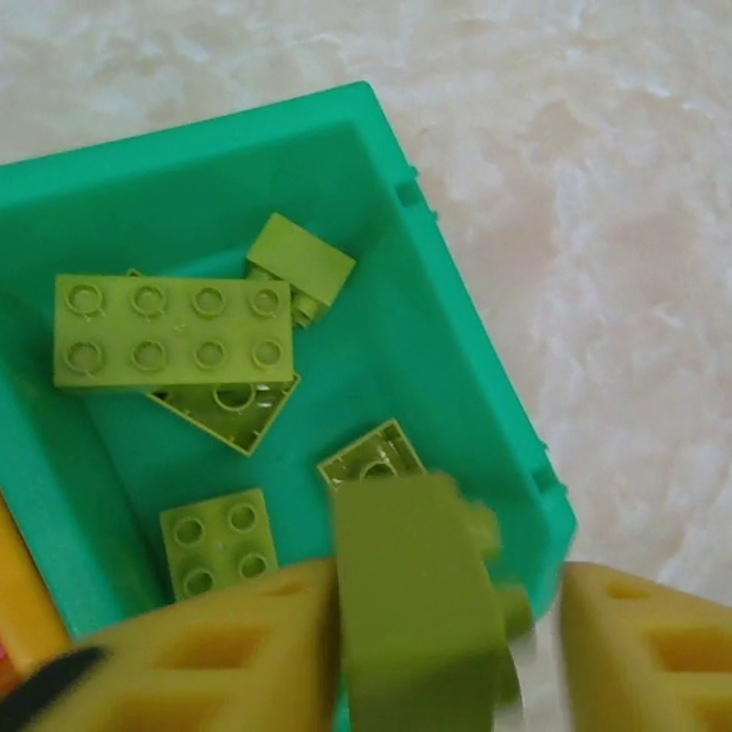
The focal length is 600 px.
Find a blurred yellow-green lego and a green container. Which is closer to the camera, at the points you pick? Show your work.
Blurred yellow-green lego: pixel (421, 595), depth ~ 7.5 cm
Green container: pixel (429, 307), depth ~ 17.3 cm
Comparison: 7.5 < 17.3
Closer: blurred yellow-green lego
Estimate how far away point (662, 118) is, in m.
0.308
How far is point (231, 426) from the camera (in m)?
0.198
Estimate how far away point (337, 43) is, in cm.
25.2
